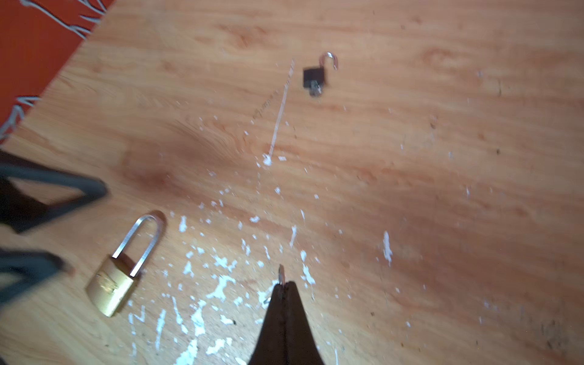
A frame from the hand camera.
The point at x=380, y=199 is how far from the key at x=280, y=274?
[A] 21.9 centimeters
[B] 14.1 centimeters
Answer:
B
The point at x=329, y=133 is how far from the point at x=437, y=156?
[A] 43.7 centimeters
[B] 13.0 centimeters
[C] 7.1 centimeters
[D] 23.8 centimeters
Answer:
B
The point at x=230, y=272 is how far from the point at x=516, y=128?
[A] 68.1 centimeters
[B] 36.7 centimeters
[C] 126.3 centimeters
[D] 234.6 centimeters
Answer:
B
The point at x=506, y=180 is how far from the point at x=162, y=245?
[A] 58.7 centimeters
[B] 28.9 centimeters
[C] 41.2 centimeters
Answer:
C
For the point at x=329, y=133 and the key at x=280, y=274, which is farther from the camera?
[A] the key at x=280, y=274
[B] the point at x=329, y=133
Answer:
B
I'm trying to figure out if the point at x=162, y=245 or the point at x=506, y=180 is closer to the camera. Which?
[A] the point at x=506, y=180
[B] the point at x=162, y=245
Answer:
A
What's the distance from my viewpoint to the point at x=380, y=199?
[A] 13.9 centimeters
[B] 23.8 centimeters
[C] 8.1 centimeters
Answer:
B
